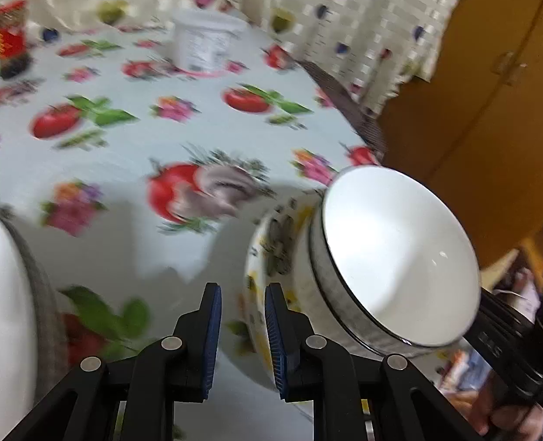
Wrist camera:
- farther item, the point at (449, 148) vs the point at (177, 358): the point at (449, 148)
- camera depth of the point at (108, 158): 8 inches
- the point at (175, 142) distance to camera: 10 inches
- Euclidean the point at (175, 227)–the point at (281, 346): 6 inches
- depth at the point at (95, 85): 10 inches
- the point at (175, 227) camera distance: 8 inches
